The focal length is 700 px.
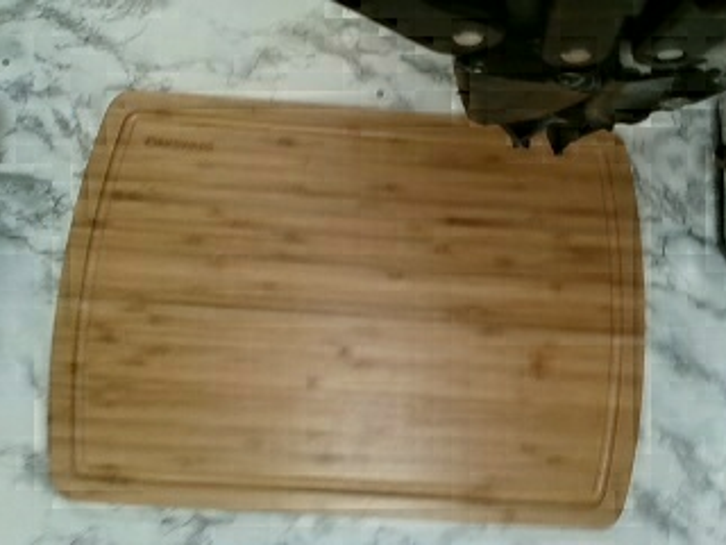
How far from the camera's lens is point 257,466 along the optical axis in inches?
19.31

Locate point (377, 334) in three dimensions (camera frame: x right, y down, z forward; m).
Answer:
(0.011, 0.045, 0.504)

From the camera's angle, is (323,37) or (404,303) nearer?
(404,303)

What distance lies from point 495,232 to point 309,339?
158mm

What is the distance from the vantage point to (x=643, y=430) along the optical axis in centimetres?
50.6

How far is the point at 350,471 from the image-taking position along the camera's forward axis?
0.489 metres

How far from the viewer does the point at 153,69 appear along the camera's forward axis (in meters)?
0.568

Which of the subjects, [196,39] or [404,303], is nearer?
[404,303]

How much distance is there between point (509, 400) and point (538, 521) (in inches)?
3.32

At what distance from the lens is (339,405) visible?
1.628ft

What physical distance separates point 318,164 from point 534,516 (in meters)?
0.297

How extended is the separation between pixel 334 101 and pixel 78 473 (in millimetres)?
327

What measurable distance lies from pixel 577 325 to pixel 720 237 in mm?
142

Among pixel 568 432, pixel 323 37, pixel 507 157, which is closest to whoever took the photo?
pixel 568 432

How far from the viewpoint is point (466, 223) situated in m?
0.518

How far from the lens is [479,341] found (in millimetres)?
502

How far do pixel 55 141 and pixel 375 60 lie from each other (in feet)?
0.838

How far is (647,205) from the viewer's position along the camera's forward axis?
1.757 feet

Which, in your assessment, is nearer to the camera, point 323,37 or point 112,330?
point 112,330

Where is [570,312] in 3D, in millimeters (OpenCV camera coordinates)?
(152, 29, 504)

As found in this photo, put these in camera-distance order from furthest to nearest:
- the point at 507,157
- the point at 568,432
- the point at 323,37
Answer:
the point at 323,37
the point at 507,157
the point at 568,432

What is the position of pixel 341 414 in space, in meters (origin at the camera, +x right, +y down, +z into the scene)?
(-0.015, 0.100, 0.495)

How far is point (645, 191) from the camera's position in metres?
0.538
